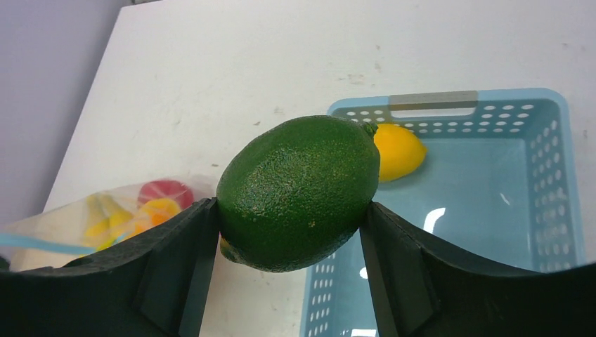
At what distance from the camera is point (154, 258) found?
7.9 centimetres

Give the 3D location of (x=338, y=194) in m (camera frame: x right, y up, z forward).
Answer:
(0.017, -0.010, 0.121)

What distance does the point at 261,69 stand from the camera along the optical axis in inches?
19.58

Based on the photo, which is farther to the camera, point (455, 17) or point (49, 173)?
point (49, 173)

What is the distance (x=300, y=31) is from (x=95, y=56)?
499 mm

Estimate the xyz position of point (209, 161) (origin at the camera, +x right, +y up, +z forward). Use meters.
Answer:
(-0.137, 0.011, 0.482)

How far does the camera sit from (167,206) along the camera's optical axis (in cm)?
36.7

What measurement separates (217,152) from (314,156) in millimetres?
382

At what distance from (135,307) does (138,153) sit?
54.3 cm

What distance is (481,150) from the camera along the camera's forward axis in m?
0.337

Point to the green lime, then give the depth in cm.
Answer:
[298,190], 11.8 cm

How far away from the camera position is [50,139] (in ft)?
2.029

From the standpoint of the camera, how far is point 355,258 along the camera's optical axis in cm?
35.6

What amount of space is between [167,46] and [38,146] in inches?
12.80

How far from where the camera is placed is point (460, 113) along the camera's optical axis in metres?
0.326

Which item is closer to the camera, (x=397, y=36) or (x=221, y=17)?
(x=397, y=36)

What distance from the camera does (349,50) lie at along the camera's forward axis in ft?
1.457

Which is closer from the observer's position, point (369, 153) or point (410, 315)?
point (410, 315)
